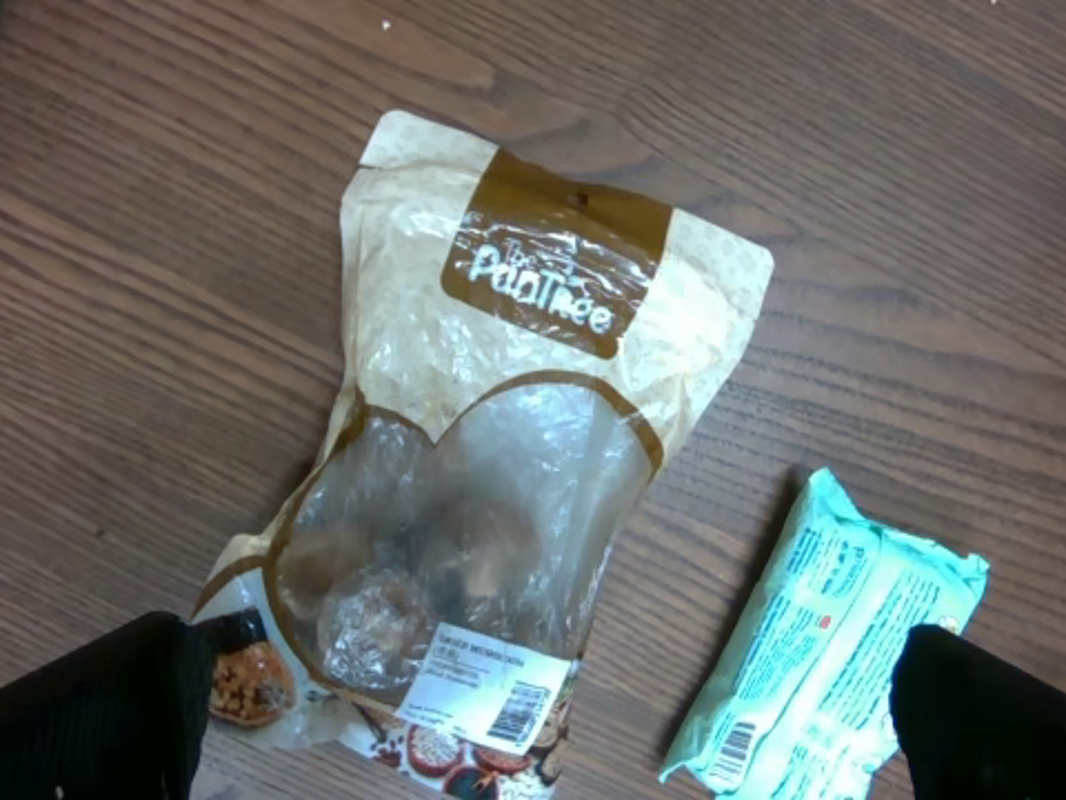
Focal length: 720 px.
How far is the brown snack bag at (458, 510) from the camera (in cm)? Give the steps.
Real size: about 20.8 cm
Opposite edges: (370, 753), (577, 185)
Size in pixels = sqrt((577 - 370)^2 + (753 - 185)^2) = 605 px
Depth = focal length * real size / size in pixels = 720 * 20.8 / 605 = 24.8 cm
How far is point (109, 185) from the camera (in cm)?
26.0
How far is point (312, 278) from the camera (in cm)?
26.6
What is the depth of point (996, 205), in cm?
28.6
